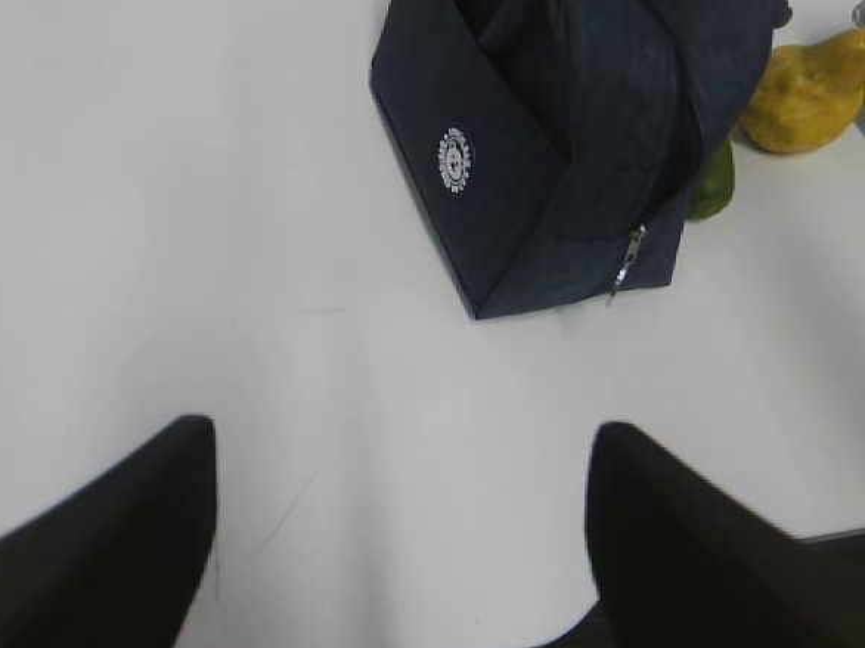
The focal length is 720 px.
on the wrist cam picture how far up or down is the bag at (561, 90) from where the fingers aim
(Unit: mm) Use a full sentence. Answer: In gripper coordinates, the vertical delta from the gripper's pointing axis to the bag at (561, 90) is 51 mm up.
With 200 mm more along my pointing direction, would I still be short of the bag at (561, 90)? Yes or no? Answer: No.
Based on this wrist cam shot, is the bag at (561, 90) left of where the TCP is now? Yes or no? Answer: No.
